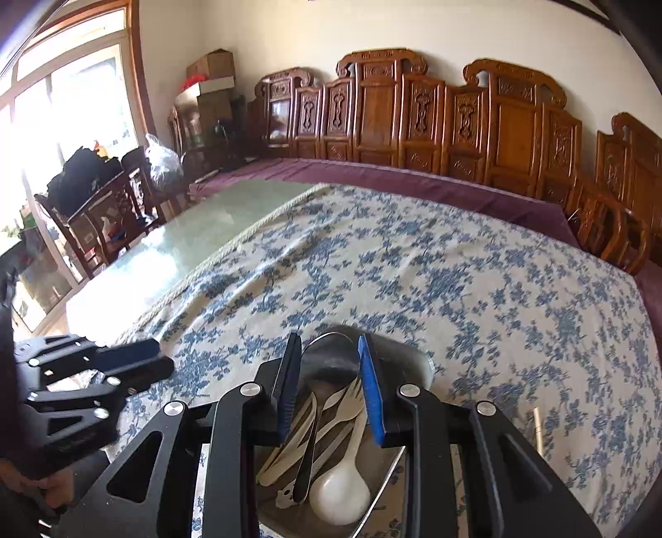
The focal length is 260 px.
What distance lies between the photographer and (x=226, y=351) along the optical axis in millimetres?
314

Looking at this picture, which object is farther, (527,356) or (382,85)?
(382,85)

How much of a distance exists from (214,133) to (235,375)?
1.825 m

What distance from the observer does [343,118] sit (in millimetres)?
1230

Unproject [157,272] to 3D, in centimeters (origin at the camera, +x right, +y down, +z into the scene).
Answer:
(-39.1, -1.5, 48.7)

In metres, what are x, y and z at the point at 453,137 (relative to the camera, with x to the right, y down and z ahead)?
(0.582, -0.666, 0.958)

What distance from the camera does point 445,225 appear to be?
19.70 inches

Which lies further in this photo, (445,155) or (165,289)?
(445,155)

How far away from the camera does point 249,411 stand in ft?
0.232

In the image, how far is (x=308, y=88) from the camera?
49.01 inches

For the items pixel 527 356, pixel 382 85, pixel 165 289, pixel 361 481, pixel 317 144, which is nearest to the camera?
pixel 361 481

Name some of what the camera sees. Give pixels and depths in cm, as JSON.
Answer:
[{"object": "white spoon", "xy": [339, 495], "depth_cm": 15.4}, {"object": "metal spoon", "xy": [320, 397], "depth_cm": 24.5}, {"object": "fork", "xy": [346, 397], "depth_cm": 24.3}]

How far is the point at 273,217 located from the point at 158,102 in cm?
192.1

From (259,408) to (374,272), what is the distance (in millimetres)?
350

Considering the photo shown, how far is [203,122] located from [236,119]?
29.4cm

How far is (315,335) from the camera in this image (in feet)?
1.066

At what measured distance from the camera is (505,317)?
0.302m

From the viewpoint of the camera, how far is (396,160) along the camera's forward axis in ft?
3.850
